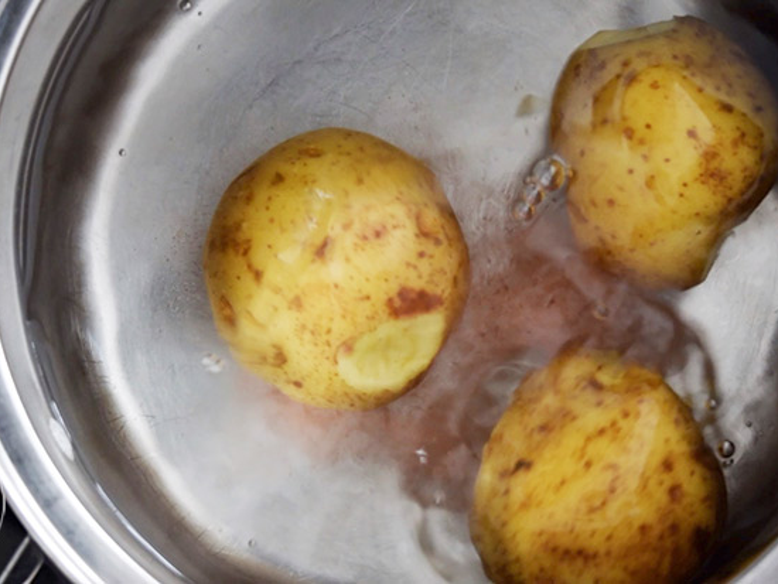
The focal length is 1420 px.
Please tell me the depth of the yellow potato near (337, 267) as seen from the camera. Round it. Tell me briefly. In camera coordinates, the yellow potato near (337, 267) has a depth of 33 cm.
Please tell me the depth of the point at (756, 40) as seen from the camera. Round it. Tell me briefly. In camera coordinates, the point at (756, 40) has a depth of 38 cm.
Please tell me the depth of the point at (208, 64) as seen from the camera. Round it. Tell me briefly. In camera coordinates, the point at (208, 64) has a depth of 42 cm.
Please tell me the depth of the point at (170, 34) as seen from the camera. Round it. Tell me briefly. In camera coordinates, the point at (170, 34) has a depth of 42 cm.
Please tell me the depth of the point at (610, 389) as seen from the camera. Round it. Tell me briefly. In camera coordinates, the point at (610, 389) has a depth of 34 cm.
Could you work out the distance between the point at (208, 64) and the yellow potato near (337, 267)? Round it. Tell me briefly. The straight-line distance between the point at (208, 64) and the yellow potato near (337, 267) is 12 cm.
